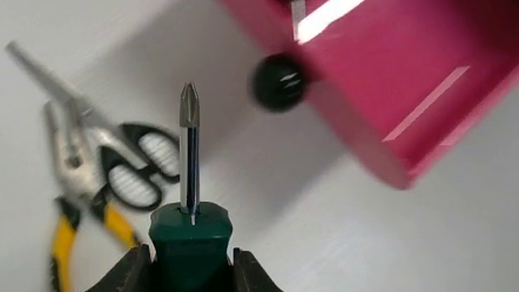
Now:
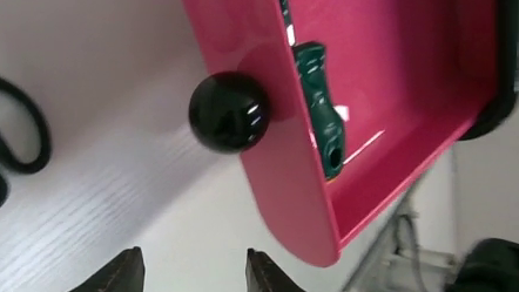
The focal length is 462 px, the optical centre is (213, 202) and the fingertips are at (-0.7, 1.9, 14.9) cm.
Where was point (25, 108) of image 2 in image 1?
[169, 141]
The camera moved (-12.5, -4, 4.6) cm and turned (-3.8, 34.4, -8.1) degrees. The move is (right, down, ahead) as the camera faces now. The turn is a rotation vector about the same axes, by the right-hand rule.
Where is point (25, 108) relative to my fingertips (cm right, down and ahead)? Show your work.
Same point in image 1: (169, 141)
Lens distortion: small
Corrected for the turn = (169, 141) rotated by (3.8, -34.4, 8.1) degrees = (-158, 55)
Parallax in x = -158 - 25 = -183 px
Pixels from centre = -158 - 213 = -371 px
Depth = (focal length · move right - pixels from centre · move ahead) / parallax = (462 · (-12.5) - (-371) · 4.6) / (-183) = (-5775 - (-1706.6)) / (-183) = -4068.4 / (-183) = 22.2 cm
Right of the camera = (x - centre x) · depth / focal length = (25 - 213) · 22.2 / 462 = -9.0 cm
Down from the camera = (y - centre y) · depth / focal length = (108 - 202) · 22.2 / 462 = -4.5 cm
From the fingertips = (right, down, depth) - fingertips = (-9.0, -4.5, 22.2) - (-0.7, 1.9, 14.9) = (-8.3, -6.4, 7.3) cm
If I closed now, would that point be between the fingertips? no
